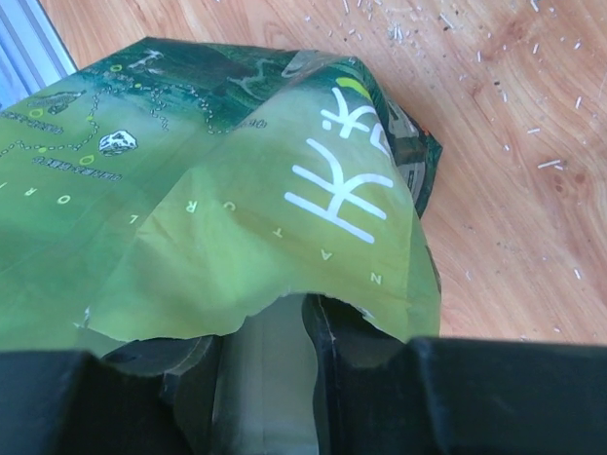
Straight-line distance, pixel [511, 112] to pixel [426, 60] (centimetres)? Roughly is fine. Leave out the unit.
6
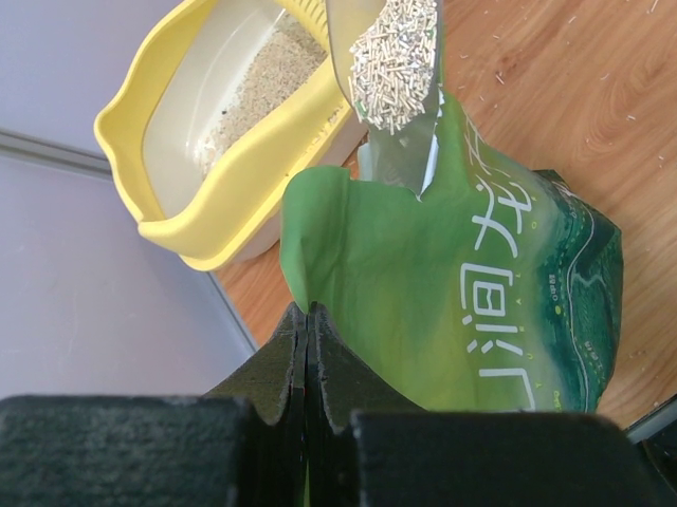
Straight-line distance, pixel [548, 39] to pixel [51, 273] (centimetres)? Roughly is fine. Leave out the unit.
58
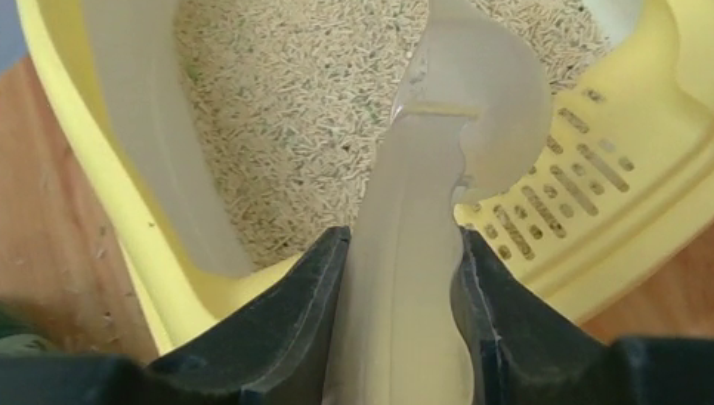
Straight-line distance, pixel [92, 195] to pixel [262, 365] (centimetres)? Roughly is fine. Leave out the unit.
39
